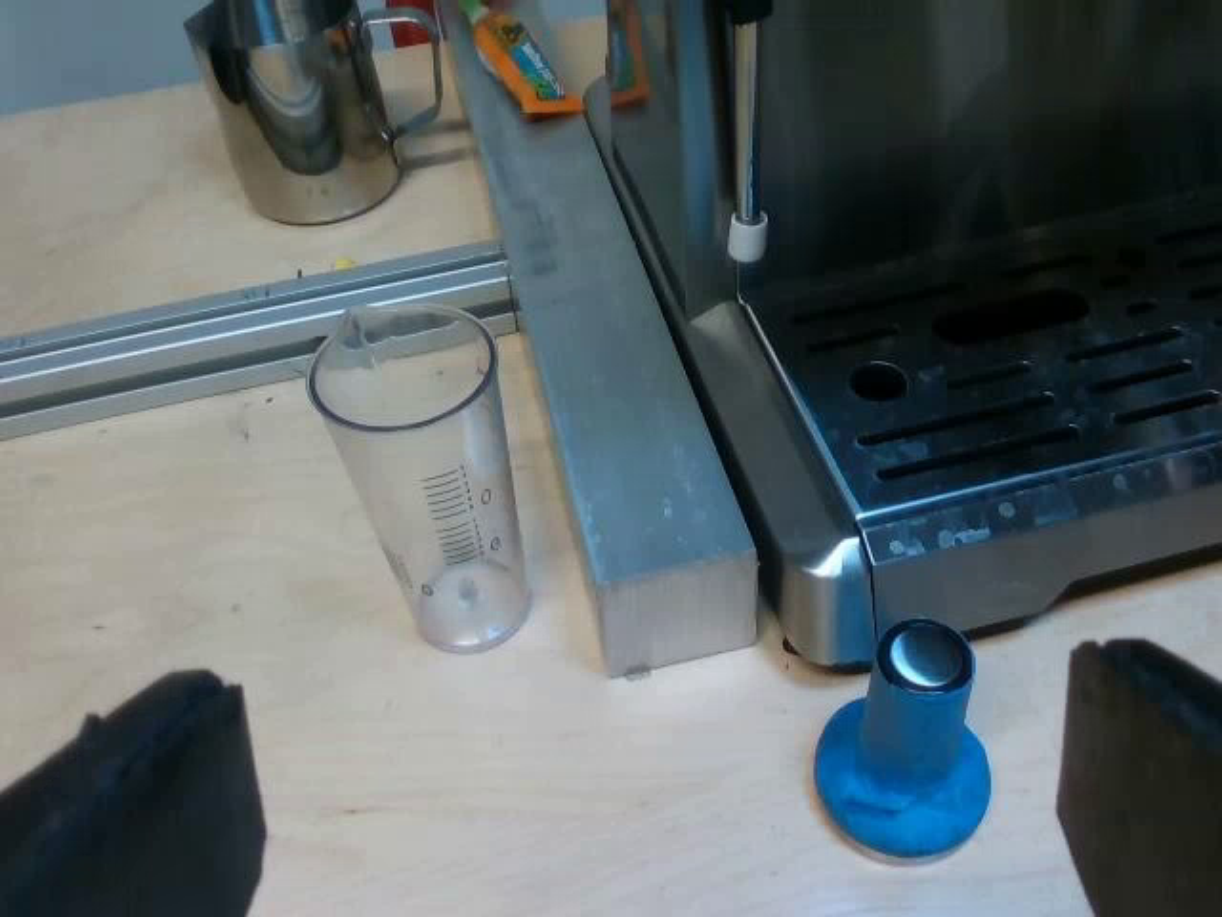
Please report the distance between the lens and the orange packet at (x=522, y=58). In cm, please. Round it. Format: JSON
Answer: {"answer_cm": 54}
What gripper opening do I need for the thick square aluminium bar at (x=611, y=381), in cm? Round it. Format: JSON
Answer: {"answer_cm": 5}
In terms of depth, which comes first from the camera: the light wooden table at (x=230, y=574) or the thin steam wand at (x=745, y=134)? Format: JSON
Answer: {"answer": "thin steam wand"}
